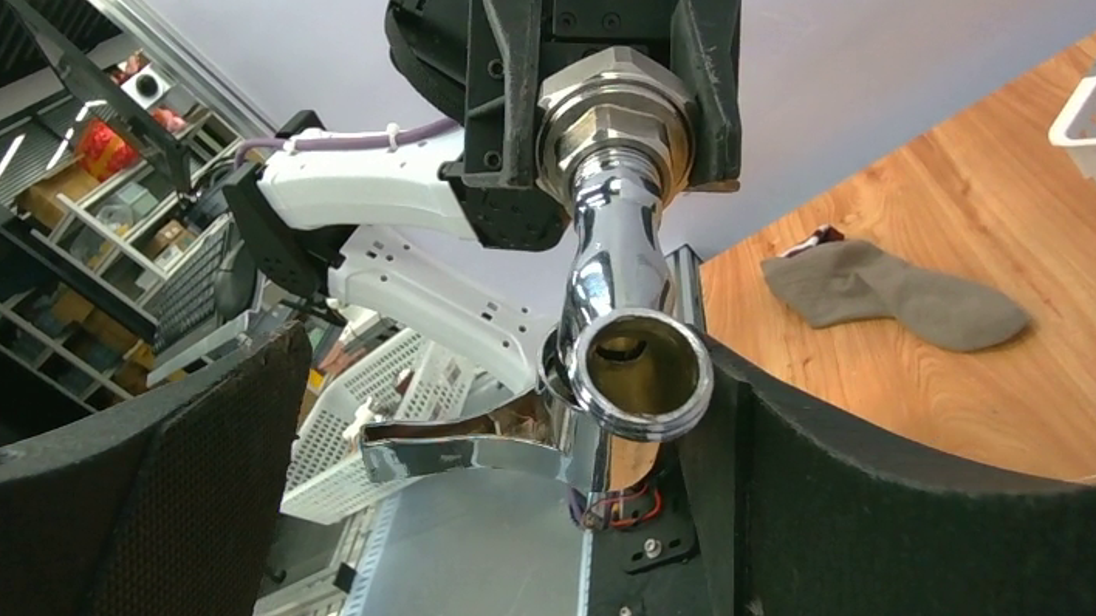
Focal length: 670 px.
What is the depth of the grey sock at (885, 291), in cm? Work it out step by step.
Actual size ~ 21.1 cm
Edges: (764, 271), (1028, 316)
Size in pixels = sqrt((1028 - 764)**2 + (316 - 271)**2) = 268 px
Distance from the camera = focal length * actual size / size in pixels = 670 * 21.1 / 268 = 52.8 cm
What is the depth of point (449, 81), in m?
0.324
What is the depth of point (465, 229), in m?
0.399
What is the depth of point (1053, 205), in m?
0.484
